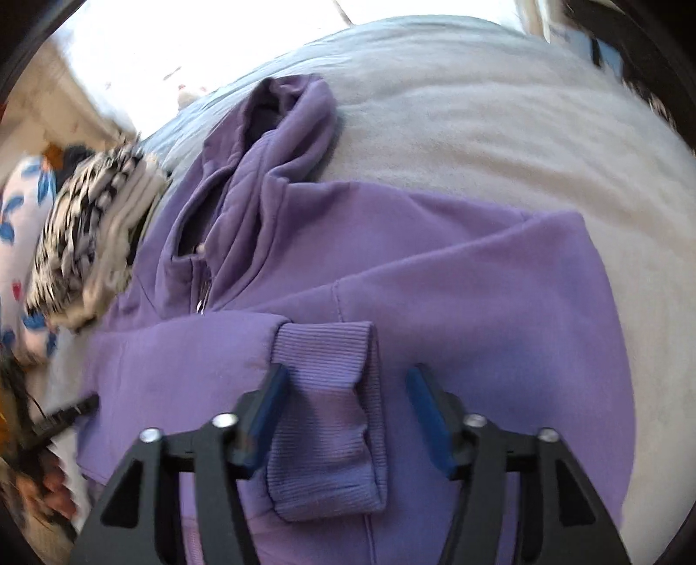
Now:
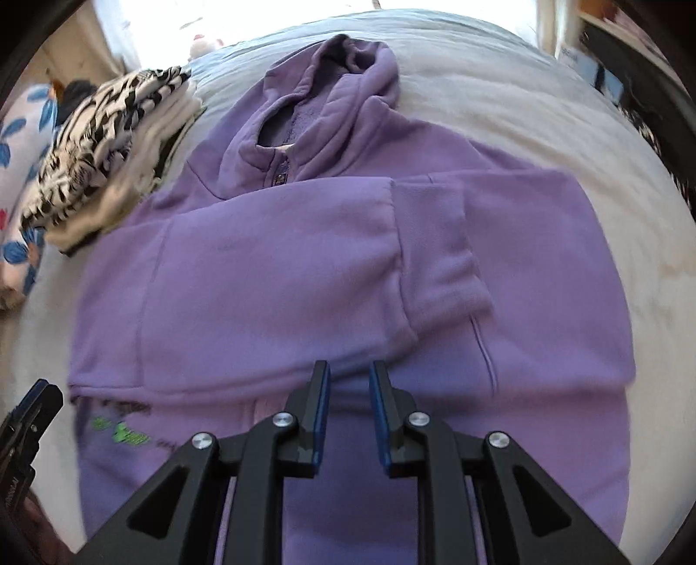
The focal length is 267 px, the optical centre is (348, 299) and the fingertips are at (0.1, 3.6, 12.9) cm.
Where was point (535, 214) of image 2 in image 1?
[508, 316]
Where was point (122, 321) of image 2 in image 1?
[102, 430]
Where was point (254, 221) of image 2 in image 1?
[169, 358]
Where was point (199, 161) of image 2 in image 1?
[142, 268]
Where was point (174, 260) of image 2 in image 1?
[126, 386]
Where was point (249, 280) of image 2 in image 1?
[168, 423]
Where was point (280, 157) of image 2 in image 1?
[199, 264]
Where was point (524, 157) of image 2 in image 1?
[500, 202]
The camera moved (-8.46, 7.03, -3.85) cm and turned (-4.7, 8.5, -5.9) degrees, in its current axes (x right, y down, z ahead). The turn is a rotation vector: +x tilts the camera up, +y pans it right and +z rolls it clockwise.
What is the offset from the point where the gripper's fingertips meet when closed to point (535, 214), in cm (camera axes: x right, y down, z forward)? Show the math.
Match in image 1: (508, 316)
Lens distortion: too large to triangulate
Estimated depth ≈ 15.7 cm
Right of the camera ≈ 14.0 cm
Down from the camera ≈ -6.5 cm
Offset = (right, down, depth) - fingertips = (14.0, -6.5, 15.7) - (0.1, 3.6, 12.9) = (13.9, -10.1, 2.8) cm
If I closed now, would that point be between the fingertips? no
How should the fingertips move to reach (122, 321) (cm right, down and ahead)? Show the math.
Match in image 1: (102, 430)
Lens distortion: too large to triangulate
Estimated depth ≈ 16.6 cm
Right of the camera ≈ -19.4 cm
Down from the camera ≈ 1.8 cm
Offset = (right, down, depth) - fingertips = (-19.4, 1.8, 16.6) - (0.1, 3.6, 12.9) = (-19.5, -1.8, 3.7) cm
If I closed now, would that point be between the fingertips? no
